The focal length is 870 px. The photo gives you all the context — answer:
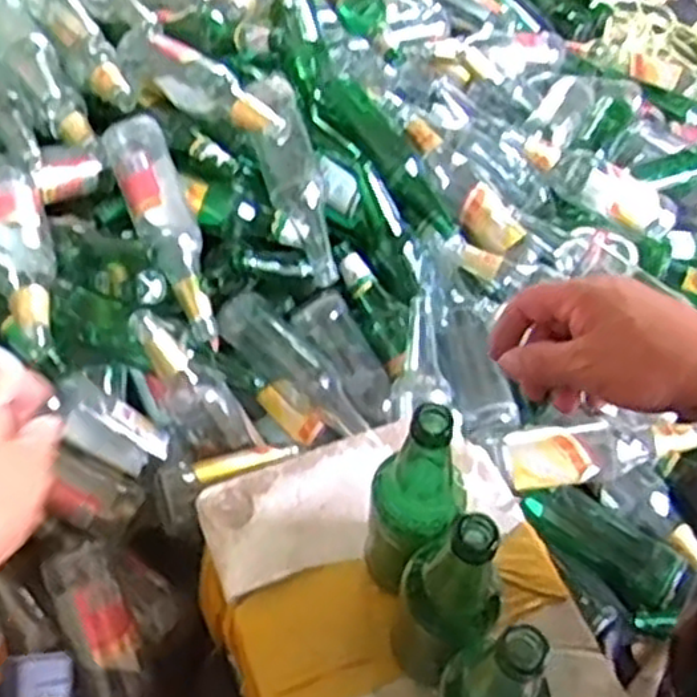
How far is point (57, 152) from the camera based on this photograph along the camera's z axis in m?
1.028

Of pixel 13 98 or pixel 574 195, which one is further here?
pixel 574 195

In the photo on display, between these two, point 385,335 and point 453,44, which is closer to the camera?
point 385,335

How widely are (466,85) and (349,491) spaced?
0.761 meters

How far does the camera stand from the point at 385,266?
1085mm

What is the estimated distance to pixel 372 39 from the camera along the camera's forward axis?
3.774 feet

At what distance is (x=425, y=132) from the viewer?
112.3 centimetres

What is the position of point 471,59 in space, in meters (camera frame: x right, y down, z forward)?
(0.179, -0.421, 1.249)

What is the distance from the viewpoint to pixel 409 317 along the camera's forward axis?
102.0 centimetres

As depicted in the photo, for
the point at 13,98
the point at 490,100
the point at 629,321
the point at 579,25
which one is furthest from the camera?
the point at 579,25

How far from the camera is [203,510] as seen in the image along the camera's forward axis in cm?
76.9

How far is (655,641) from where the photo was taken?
946mm

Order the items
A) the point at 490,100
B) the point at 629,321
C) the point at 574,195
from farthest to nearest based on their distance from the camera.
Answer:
the point at 490,100 > the point at 574,195 > the point at 629,321

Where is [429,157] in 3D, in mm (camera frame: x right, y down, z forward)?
(107, -253, 1141)

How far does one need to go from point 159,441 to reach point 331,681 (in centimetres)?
34.4

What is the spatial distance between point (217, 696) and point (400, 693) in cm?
25.8

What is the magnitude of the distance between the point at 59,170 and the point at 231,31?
11.03 inches

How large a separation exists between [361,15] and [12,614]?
0.884 m

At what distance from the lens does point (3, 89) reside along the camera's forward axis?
990mm

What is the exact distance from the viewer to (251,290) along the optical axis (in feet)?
3.458

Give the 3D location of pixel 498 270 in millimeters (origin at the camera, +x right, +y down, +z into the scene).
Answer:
(183, -97, 1069)

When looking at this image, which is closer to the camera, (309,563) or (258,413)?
(309,563)

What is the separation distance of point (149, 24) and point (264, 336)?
1.352 feet
